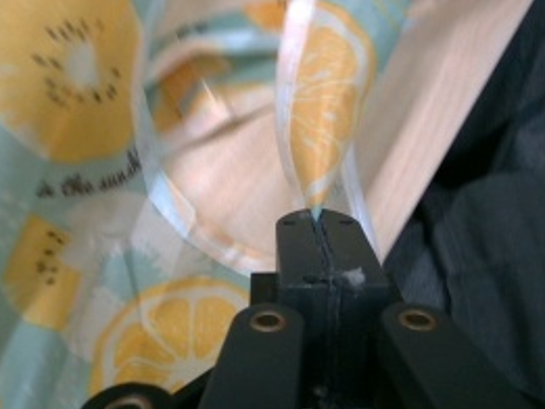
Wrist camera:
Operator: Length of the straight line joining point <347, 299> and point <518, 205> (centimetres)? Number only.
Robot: 14.8
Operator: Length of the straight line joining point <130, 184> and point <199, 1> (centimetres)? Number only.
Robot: 6.8
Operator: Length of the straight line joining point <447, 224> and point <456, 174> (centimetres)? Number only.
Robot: 2.7
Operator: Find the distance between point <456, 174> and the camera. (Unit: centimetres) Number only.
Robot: 20.4
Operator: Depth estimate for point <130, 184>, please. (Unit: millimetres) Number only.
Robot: 138
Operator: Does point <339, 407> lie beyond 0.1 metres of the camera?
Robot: Nope
